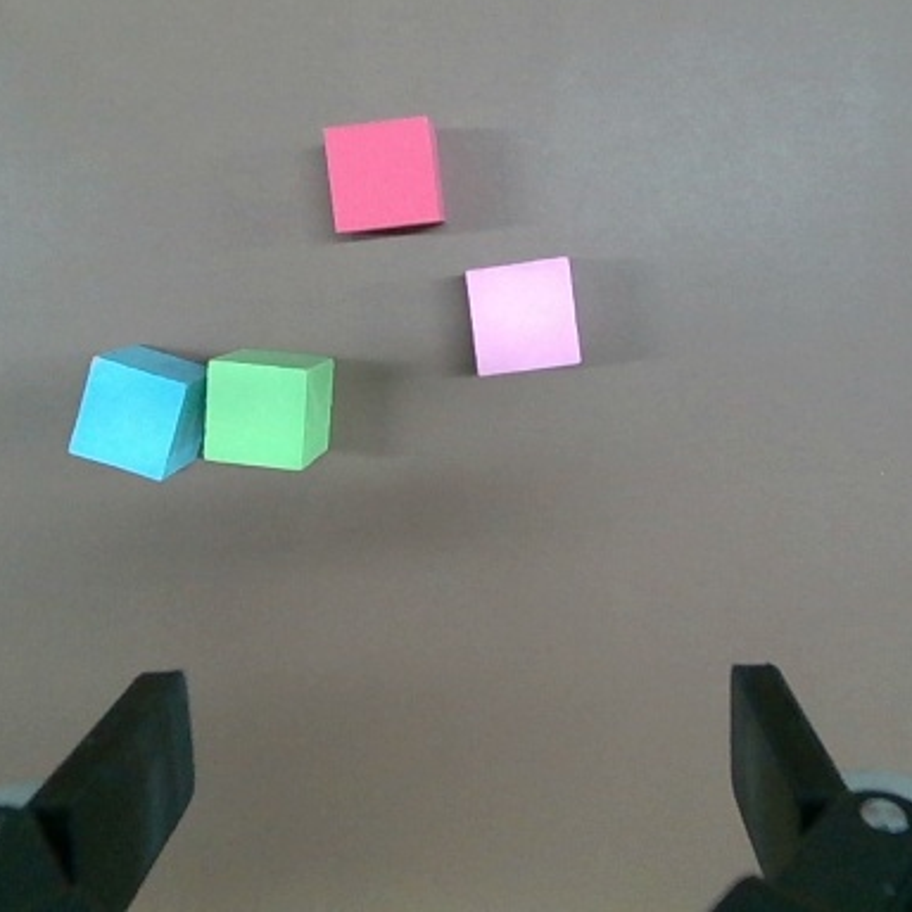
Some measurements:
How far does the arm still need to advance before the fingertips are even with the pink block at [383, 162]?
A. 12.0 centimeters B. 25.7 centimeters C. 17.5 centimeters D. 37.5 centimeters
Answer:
D
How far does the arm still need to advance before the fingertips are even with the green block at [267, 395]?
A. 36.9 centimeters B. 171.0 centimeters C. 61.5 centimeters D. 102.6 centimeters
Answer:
A
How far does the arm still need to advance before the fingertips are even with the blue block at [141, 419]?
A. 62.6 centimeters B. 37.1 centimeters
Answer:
B
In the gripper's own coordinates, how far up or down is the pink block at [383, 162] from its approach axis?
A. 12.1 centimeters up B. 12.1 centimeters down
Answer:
A
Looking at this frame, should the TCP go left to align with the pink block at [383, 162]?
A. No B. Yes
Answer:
B
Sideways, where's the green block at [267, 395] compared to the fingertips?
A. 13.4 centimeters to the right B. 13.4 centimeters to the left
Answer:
B
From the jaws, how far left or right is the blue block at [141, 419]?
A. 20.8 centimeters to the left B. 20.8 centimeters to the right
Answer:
A
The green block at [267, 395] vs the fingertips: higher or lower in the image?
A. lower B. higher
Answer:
B
